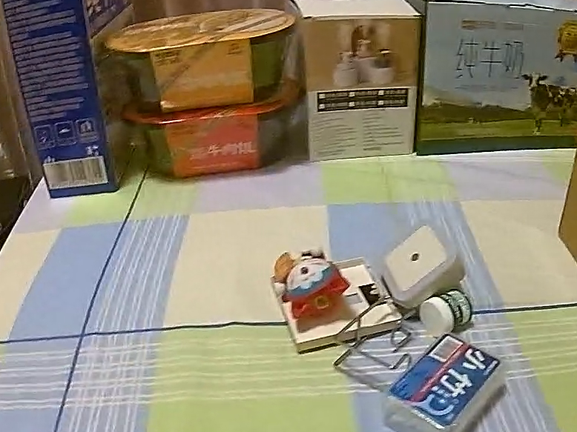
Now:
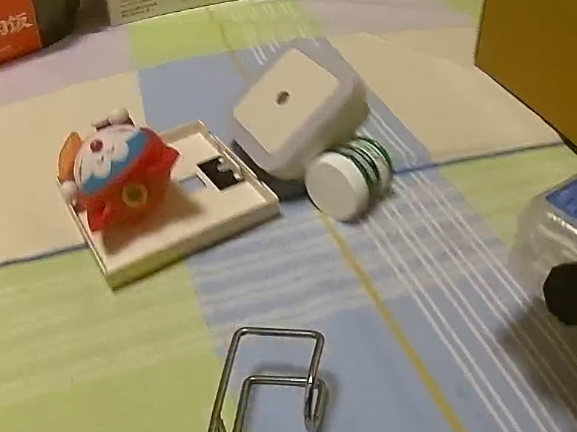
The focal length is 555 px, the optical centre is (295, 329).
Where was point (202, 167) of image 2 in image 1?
[361, 288]
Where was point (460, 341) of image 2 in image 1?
[483, 416]
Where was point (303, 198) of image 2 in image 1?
[417, 320]
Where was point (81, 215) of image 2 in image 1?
[285, 304]
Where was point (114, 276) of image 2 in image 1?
[301, 345]
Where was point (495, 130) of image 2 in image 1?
[549, 290]
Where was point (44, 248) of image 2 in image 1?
[259, 319]
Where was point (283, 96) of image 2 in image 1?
[415, 256]
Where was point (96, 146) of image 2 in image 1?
[304, 270]
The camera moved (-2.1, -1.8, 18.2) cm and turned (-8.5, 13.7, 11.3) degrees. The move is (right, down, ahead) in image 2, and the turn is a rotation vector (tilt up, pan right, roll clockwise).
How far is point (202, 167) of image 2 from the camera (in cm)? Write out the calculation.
Same point in image 1: (361, 288)
Lens distortion: too large to triangulate
Depth ≈ 27.9 cm
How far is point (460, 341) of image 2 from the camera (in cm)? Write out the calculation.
Same point in image 1: (483, 416)
Lens distortion: too large to triangulate
Depth ≈ 21.6 cm
